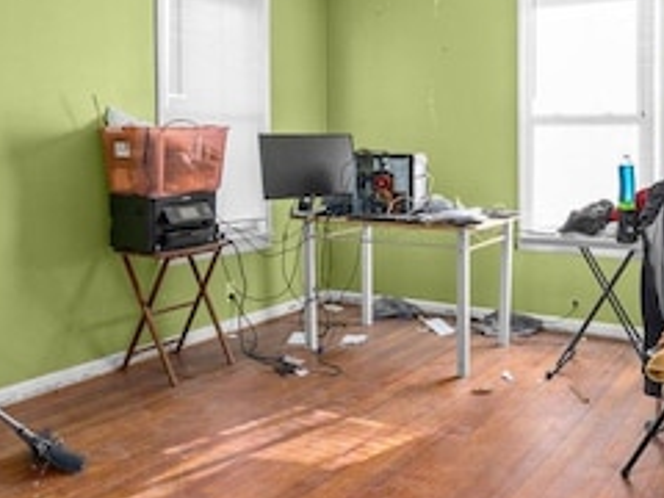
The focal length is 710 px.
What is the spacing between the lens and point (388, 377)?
3933 mm

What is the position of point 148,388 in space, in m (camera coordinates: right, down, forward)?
(-0.90, 0.68, 3.96)

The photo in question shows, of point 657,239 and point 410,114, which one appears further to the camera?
point 410,114

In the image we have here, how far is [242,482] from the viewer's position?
289cm

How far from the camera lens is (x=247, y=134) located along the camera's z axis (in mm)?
4930

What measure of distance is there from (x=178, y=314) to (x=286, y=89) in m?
1.75

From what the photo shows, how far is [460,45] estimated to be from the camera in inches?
189

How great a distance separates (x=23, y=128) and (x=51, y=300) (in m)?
0.89

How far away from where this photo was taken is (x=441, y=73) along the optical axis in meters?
4.92

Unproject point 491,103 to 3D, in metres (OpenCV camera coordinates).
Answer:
(1.12, -1.02, 4.73)

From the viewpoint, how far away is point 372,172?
433 cm

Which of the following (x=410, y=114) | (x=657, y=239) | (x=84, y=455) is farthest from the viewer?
(x=410, y=114)

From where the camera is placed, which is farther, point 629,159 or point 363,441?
point 629,159

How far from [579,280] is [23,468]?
316 cm

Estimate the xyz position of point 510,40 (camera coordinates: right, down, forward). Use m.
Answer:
(1.23, -1.43, 4.57)

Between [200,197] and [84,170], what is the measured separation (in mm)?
632

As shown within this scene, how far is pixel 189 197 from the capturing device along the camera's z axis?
399 cm

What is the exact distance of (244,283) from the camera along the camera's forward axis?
16.5 ft

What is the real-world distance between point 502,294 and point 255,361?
4.93ft

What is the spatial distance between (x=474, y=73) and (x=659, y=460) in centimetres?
287

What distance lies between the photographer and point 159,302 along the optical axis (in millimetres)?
4484

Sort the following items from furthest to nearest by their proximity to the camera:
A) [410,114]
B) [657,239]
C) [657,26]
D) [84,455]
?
[410,114]
[657,26]
[84,455]
[657,239]

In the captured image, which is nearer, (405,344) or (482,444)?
(482,444)
